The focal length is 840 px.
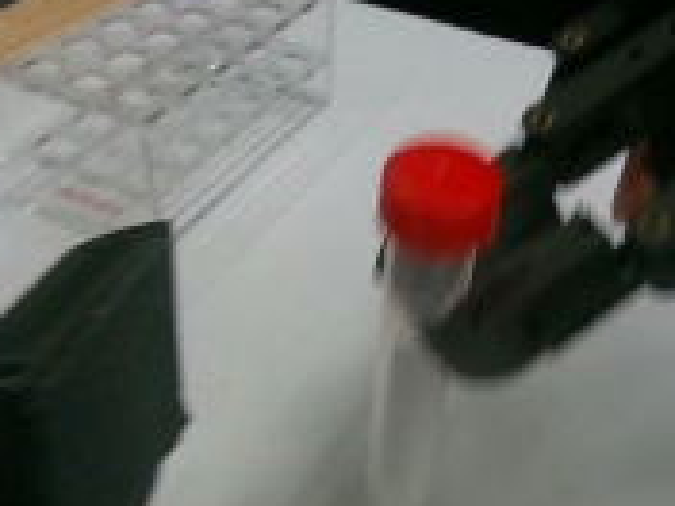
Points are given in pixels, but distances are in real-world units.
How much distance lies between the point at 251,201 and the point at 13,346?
32.9 centimetres

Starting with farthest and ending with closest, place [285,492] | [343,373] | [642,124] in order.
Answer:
[343,373] → [285,492] → [642,124]

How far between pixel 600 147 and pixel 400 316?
63 millimetres

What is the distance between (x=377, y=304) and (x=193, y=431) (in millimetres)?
94

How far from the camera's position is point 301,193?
0.41 m

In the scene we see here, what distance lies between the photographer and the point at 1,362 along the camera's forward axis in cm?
7.4

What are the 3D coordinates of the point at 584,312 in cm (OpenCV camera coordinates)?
(4.8, 1.1, 15.8)

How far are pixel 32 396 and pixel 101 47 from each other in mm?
324

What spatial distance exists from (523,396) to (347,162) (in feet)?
0.55

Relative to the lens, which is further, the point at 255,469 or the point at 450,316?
the point at 255,469

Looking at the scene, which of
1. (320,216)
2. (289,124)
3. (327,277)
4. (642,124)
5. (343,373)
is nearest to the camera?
(642,124)

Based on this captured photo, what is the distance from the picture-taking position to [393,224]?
147 mm

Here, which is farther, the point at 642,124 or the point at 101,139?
the point at 101,139

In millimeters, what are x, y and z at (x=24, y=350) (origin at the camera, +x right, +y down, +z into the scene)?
(-28, 9, 75)

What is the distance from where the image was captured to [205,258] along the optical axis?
1.217ft

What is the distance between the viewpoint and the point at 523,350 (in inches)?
6.29

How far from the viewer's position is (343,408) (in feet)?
1.01

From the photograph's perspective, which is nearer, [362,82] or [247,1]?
[247,1]

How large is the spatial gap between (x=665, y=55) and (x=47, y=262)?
0.916 ft

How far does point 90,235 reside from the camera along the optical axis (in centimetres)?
38.1

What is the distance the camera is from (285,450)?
293 millimetres

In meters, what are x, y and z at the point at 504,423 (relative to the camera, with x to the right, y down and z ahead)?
(0.061, 0.062, 0.302)

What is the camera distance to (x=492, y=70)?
0.51 metres
